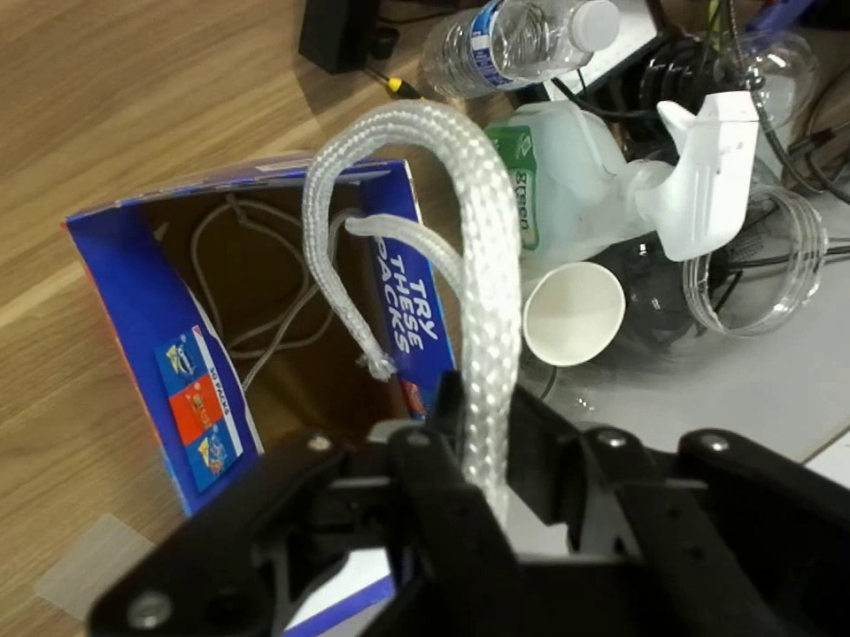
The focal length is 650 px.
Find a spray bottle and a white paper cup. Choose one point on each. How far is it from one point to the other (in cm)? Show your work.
Spray bottle: pixel (567, 149), depth ≈ 46.7 cm
White paper cup: pixel (573, 315), depth ≈ 55.6 cm
Gap in the image plane ≈ 12.3 cm
Depth gap = 55.6 - 46.7 = 8.9 cm
Distance = √(gap in the image plane² + depth gap²) = √(12.3² + 8.9²) = 15.2 cm
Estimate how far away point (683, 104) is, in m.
0.582
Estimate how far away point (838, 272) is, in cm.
60.1
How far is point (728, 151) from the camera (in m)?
0.350
